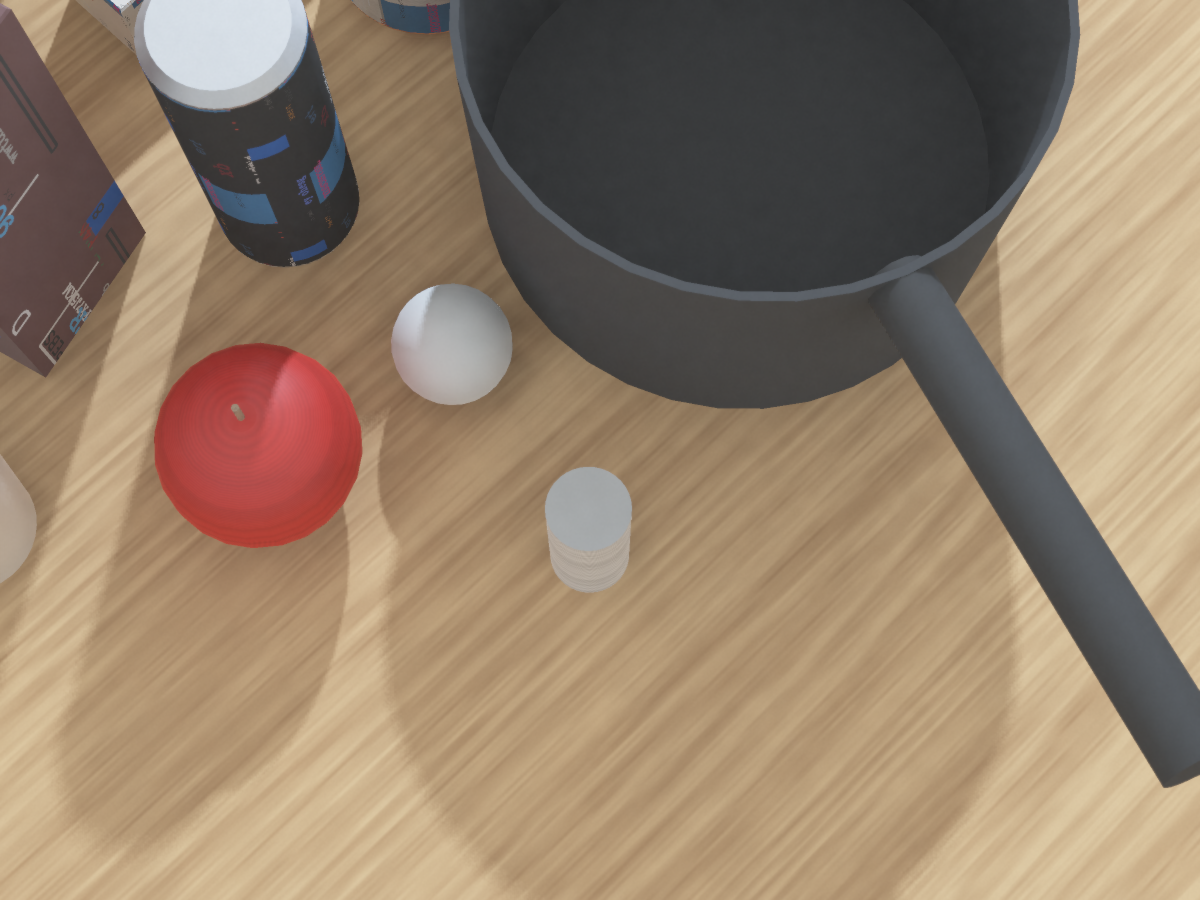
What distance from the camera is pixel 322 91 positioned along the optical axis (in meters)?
0.588

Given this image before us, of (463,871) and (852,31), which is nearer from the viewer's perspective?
(463,871)

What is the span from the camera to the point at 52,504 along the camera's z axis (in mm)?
648

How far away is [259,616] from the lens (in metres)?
0.637

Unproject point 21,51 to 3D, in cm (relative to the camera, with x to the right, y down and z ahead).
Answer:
(-17.2, -11.8, 53.9)

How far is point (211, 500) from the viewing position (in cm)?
59.3

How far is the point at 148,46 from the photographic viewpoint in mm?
551

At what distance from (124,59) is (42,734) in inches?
10.20

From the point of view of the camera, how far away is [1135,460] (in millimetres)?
653

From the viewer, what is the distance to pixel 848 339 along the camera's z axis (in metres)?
0.597

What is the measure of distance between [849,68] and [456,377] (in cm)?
20.0

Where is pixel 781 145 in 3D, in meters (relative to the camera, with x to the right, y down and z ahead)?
(0.068, -0.115, 0.684)

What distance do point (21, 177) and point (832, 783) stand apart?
0.333 m

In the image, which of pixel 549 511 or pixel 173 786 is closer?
pixel 549 511

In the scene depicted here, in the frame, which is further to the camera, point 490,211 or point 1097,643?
point 490,211

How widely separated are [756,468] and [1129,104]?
20.5cm

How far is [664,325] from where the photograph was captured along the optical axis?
58.4 centimetres

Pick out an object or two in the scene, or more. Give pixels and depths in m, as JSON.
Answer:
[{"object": "cylinder", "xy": [589, 528], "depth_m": 0.580}, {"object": "ball", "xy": [451, 344], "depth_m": 0.621}]
